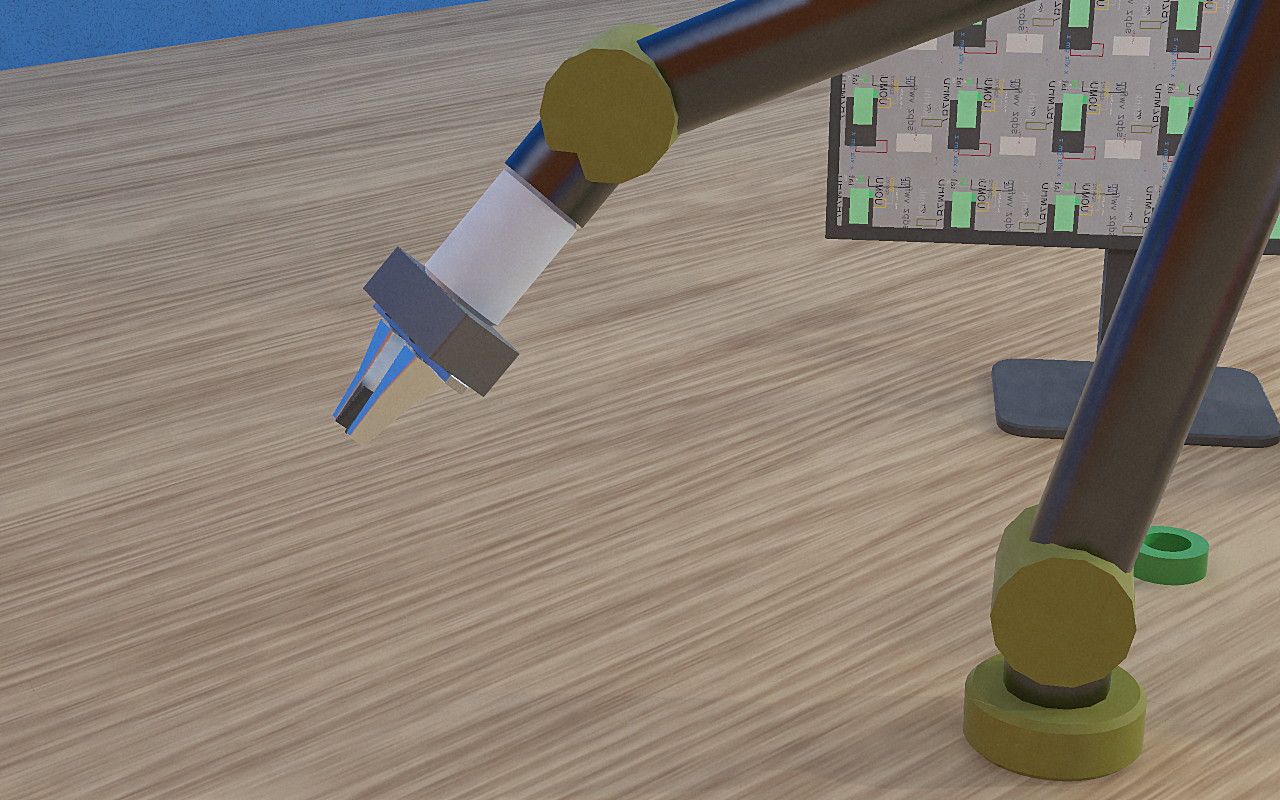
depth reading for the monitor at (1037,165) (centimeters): 166
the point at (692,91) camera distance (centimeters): 116
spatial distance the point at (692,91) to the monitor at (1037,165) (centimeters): 57
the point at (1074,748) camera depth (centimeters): 115
